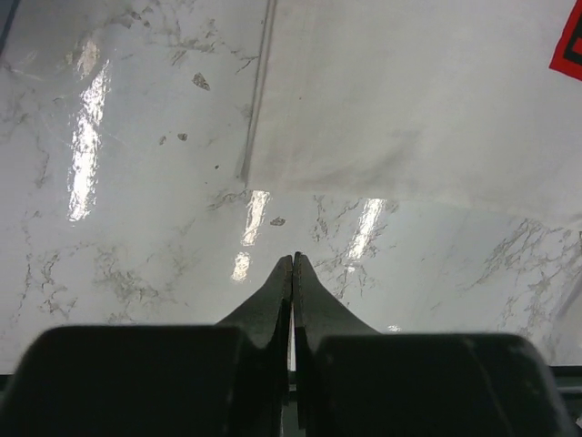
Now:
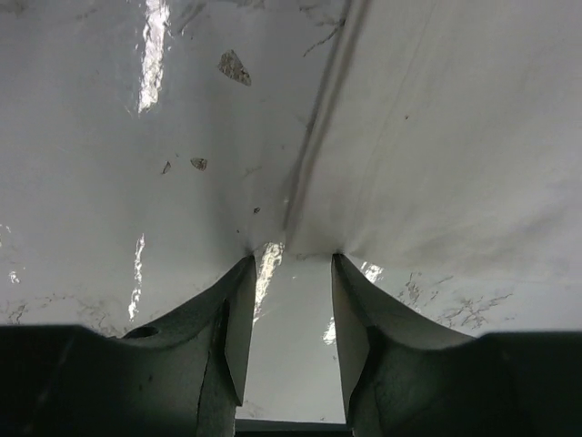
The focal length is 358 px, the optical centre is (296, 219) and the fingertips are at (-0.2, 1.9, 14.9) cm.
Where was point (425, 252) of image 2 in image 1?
[329, 181]
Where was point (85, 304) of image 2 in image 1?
[102, 251]
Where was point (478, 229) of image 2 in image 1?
[357, 165]
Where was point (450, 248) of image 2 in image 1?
[344, 178]
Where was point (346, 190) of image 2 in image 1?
[275, 143]
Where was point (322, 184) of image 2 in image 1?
[259, 140]
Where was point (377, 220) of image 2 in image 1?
[295, 160]
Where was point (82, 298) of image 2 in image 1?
[100, 245]
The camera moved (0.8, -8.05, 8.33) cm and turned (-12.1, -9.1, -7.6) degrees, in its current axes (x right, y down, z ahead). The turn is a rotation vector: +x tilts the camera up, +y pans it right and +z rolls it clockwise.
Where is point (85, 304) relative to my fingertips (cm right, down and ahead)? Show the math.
Same point in image 1: (102, 251)
Lens distortion: small
With the camera's turn undone = (102, 251) rotated by (12.1, 9.1, 7.6) degrees = (171, 155)
Shift in y = 155 - 304 = -149 px
Pixels from centre = 155 - 219 = -64 px
Depth = (focal length * move down - pixels from centre * move ahead) / shift = (358 * (-8.05) - (-64) * 8.33) / (-149) = (-2881.9 - (-533.12)) / (-149) = -2348.78 / (-149) = 15.8 cm
Right of the camera = (x - centre x) * depth / focal length = (85 - 296) * 15.8 / 358 = -9.3 cm
Down from the camera = (y - centre y) * depth / focal length = (304 - 219) * 15.8 / 358 = 3.8 cm
From the fingertips = (right, down, depth) - fingertips = (-9.3, 3.8, 15.8) - (-0.2, 1.9, 14.9) = (-9.1, 1.9, 0.9) cm
If I closed now, would that point be between the fingertips? no
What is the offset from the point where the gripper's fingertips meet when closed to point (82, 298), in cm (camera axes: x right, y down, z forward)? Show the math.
Same point in image 1: (100, 245)
Lens distortion: small
With the camera's turn undone = (100, 245) rotated by (12.1, 9.1, 7.6) degrees = (170, 149)
Shift in y = 149 - 298 = -149 px
Pixels from centre = 149 - 219 = -70 px
Depth = (focal length * move down - pixels from centre * move ahead) / shift = (358 * (-8.05) - (-70) * 8.33) / (-149) = (-2881.9 - (-583.1)) / (-149) = -2298.8 / (-149) = 15.4 cm
Right of the camera = (x - centre x) * depth / focal length = (82 - 296) * 15.4 / 358 = -9.2 cm
Down from the camera = (y - centre y) * depth / focal length = (298 - 219) * 15.4 / 358 = 3.4 cm
From the fingertips = (right, down, depth) - fingertips = (-9.2, 3.4, 15.4) - (-0.2, 1.9, 14.9) = (-9.0, 1.5, 0.5) cm
If I closed now, would that point be between the fingertips? no
